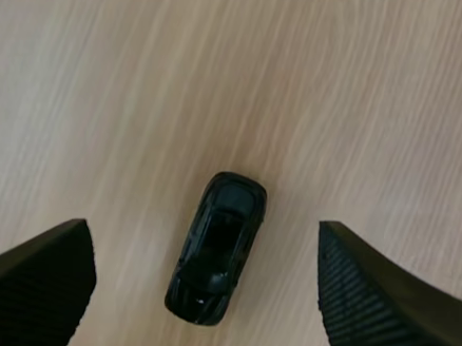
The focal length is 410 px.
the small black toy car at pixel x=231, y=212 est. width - 0.027m
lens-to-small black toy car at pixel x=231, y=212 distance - 0.171m
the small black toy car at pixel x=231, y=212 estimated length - 0.067m
